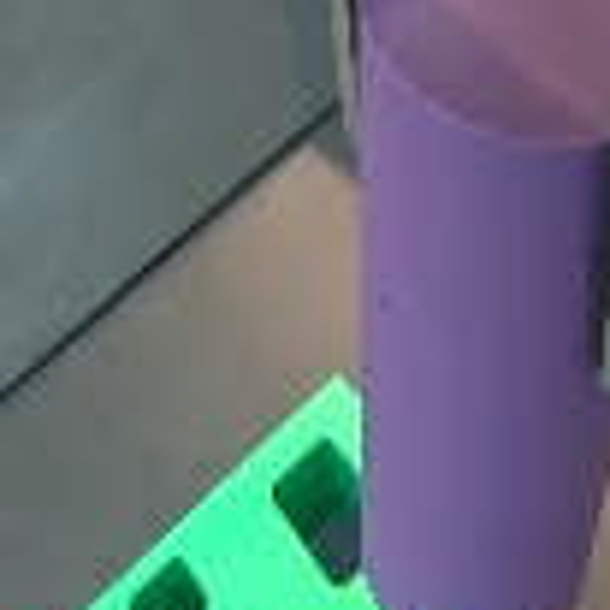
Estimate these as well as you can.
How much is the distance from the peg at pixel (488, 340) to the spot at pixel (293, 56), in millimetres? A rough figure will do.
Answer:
Approx. 486 millimetres.
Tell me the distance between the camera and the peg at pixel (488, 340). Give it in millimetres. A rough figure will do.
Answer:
Approx. 126 millimetres.
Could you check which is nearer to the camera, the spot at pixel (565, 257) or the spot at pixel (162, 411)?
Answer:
The spot at pixel (565, 257).
